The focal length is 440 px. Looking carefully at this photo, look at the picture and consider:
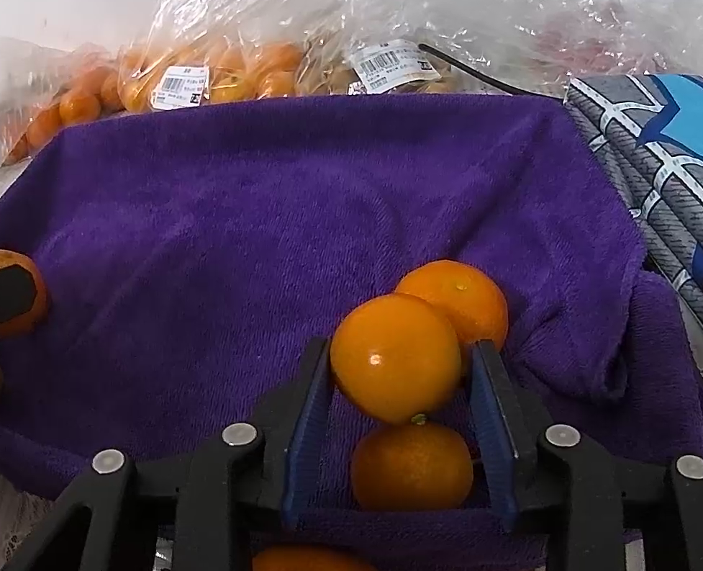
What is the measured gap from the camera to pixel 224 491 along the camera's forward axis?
6.8 cm

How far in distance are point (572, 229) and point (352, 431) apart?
4.74 inches

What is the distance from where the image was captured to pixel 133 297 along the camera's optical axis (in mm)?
189

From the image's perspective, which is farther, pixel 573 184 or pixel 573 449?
pixel 573 184

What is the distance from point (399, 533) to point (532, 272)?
119 mm

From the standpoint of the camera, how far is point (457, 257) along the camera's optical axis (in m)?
0.181

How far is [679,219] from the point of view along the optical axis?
145 mm

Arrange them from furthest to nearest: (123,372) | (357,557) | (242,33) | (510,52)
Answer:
1. (242,33)
2. (510,52)
3. (123,372)
4. (357,557)

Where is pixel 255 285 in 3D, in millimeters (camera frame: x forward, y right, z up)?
(188, -41, 0)

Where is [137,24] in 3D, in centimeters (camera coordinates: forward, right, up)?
(34.2, -22.0, 24.5)

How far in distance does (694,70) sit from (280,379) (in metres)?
0.360

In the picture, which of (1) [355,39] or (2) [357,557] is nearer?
(2) [357,557]

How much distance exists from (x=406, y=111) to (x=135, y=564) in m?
0.225

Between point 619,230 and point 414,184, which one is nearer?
point 619,230

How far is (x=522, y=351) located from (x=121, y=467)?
129 millimetres

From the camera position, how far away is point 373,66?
0.838 feet

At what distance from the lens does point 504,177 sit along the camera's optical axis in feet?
0.641

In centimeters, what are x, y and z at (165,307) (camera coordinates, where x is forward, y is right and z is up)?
(18.4, -8.2, -1.1)

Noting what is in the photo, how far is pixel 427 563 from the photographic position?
0.096 metres

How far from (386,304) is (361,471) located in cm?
4.6

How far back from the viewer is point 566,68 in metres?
0.235

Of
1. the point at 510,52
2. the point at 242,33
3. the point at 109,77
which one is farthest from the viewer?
the point at 109,77

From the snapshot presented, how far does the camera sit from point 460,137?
0.217 meters
